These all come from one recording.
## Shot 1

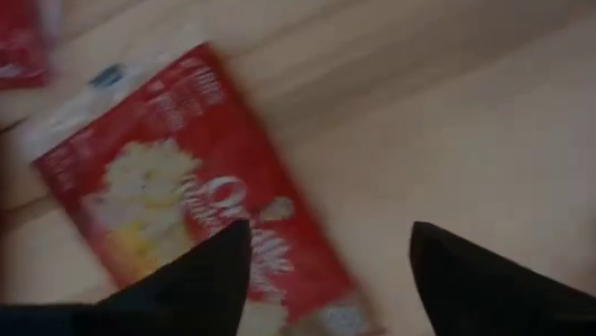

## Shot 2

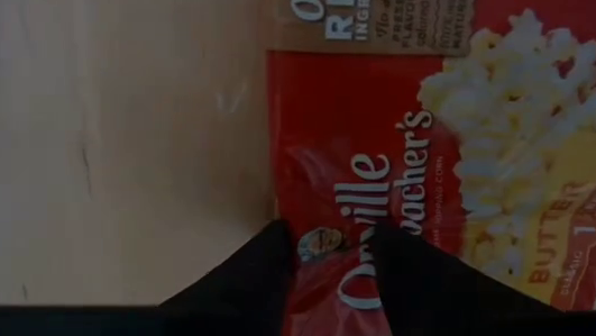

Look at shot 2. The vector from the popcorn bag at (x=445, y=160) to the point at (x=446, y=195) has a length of 1 centimeter.
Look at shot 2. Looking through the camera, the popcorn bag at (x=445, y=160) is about 10 centimeters away.
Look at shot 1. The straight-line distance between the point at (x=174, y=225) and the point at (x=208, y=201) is 2 centimeters.
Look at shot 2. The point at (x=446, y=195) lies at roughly 10 centimeters from the camera.
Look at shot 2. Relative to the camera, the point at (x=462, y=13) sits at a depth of 8 centimeters.
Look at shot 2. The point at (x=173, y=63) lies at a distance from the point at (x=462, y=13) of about 7 centimeters.
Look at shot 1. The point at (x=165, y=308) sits 6 centimeters from the camera.
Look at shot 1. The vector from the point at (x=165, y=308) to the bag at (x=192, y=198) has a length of 12 centimeters.
